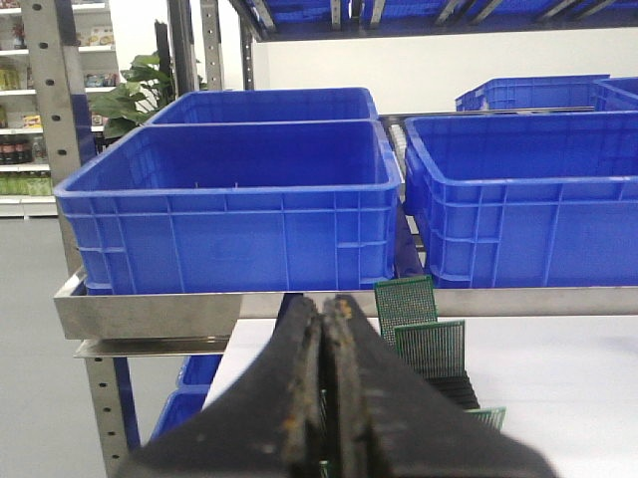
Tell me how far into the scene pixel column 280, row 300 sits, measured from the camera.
Depth: 63.6 cm.

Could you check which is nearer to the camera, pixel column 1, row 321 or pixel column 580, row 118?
Pretty sure it's pixel column 580, row 118.

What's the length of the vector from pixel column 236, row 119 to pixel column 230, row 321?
I'd say 64.5 cm.

